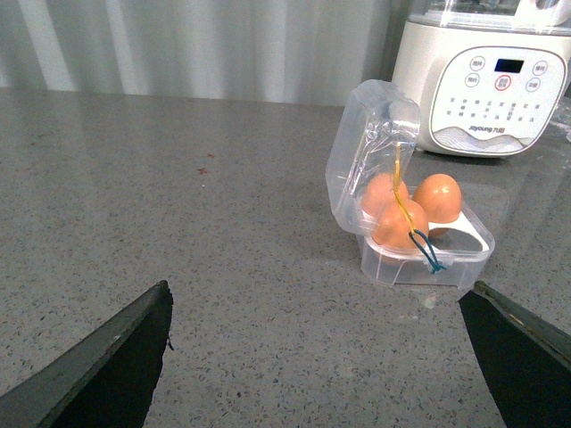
Report the depth value at the round buttons. 16.9 in.
tell me up or down in the wrist image to point at the round buttons Up.
Is the gripper currently to the right of the round buttons, so that it must move left? (Y/N) N.
